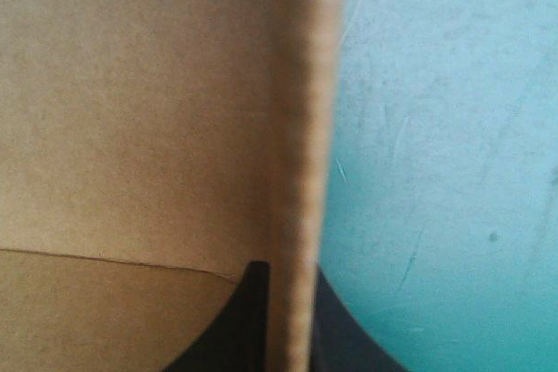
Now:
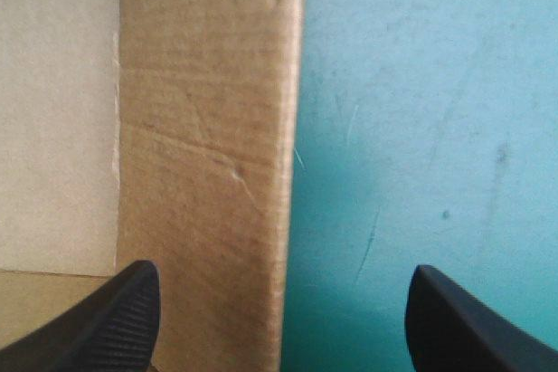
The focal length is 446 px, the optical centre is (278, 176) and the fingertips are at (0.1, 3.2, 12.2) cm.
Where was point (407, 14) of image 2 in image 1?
[467, 22]
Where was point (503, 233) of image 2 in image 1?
[552, 258]
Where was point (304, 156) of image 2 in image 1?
[346, 168]
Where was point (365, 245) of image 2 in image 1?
[406, 265]
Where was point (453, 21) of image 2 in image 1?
[516, 32]
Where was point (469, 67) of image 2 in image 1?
[529, 82]
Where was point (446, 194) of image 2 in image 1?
[495, 215]
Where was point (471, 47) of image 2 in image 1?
[533, 61]
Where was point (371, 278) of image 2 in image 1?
[409, 299]
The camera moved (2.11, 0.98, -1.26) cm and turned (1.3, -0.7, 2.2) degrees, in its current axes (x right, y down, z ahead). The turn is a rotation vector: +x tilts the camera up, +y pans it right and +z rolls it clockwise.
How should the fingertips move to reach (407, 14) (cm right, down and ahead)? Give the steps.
Match in image 1: (467, 22)
Lens distortion: small
Without the rotation = (467, 22) rotated by (-1.3, 0.7, -2.2) degrees = (466, 25)
Parallax in x = 466 - 407 = 59 px
Pixels from centre = 466 - 278 = 188 px
Depth = (focal length × move right - pixels from centre × move ahead) / parallax = (446 × 2.11 - 188 × (-1.26)) / 59 = (941.06 - (-236.88)) / 59 = 1177.94 / 59 = 20.0 cm
Right of the camera = (x - centre x) × depth / focal length = (407 - 278) × 20.0 / 446 = 5.8 cm
Down from the camera = (y - centre y) × depth / focal length = (14 - 176) × 20.0 / 446 = -7.3 cm
Offset = (right, down, depth) - fingertips = (5.8, -7.3, 20.0) - (0.1, 3.2, 12.2) = (5.7, -10.5, 7.8) cm
Between the fingers? no
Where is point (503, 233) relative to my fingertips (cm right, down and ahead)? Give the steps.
Match in image 1: (552, 258)
Lens distortion: small
Without the rotation = (552, 258) rotated by (-1.3, 0.7, -2.2) degrees = (564, 258)
Parallax in x = 564 - 503 = 61 px
Pixels from centre = 564 - 278 = 286 px
Depth = (focal length × move right - pixels from centre × move ahead) / parallax = (446 × 2.11 - 286 × (-1.26)) / 61 = (941.06 - (-360.36)) / 61 = 1301.42 / 61 = 21.3 cm
Right of the camera = (x - centre x) × depth / focal length = (503 - 278) × 21.3 / 446 = 10.7 cm
Down from the camera = (y - centre y) × depth / focal length = (233 - 176) × 21.3 / 446 = 2.7 cm
Offset = (right, down, depth) - fingertips = (10.7, 2.7, 21.3) - (0.1, 3.2, 12.2) = (10.6, -0.5, 9.1) cm
Between the fingers? no
